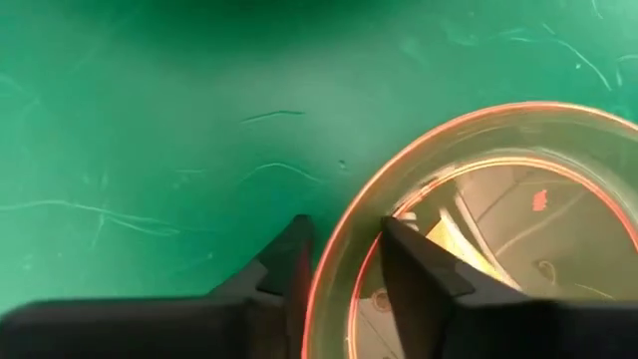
<question>Range to the surface at (180, 155)?</question>
<answer>The image puts the surface at (180, 155) at a depth of 10.2cm.</answer>
<question>What's the camera depth reading for the surface at (254, 242)?</question>
<answer>Measured from the camera, the surface at (254, 242) is 10.6cm away.</answer>
<question>The surface at (289, 35) — depth?</question>
<answer>Looking through the camera, the surface at (289, 35) is about 10.3cm away.</answer>
<question>Looking at this photo, what's the depth of the surface at (103, 243)?</question>
<answer>The range from the camera to the surface at (103, 243) is 10.1cm.</answer>
<question>How far from the camera would you say the surface at (573, 192) is?</question>
<answer>The distance from the camera to the surface at (573, 192) is 11.0cm.</answer>
<question>Depth of the surface at (468, 179) from the viewer?</question>
<answer>The surface at (468, 179) appears at a camera distance of 10.6cm.</answer>
<question>What is the distance between the camera and the surface at (284, 41)?</question>
<answer>Looking through the camera, the surface at (284, 41) is about 10.3cm away.</answer>
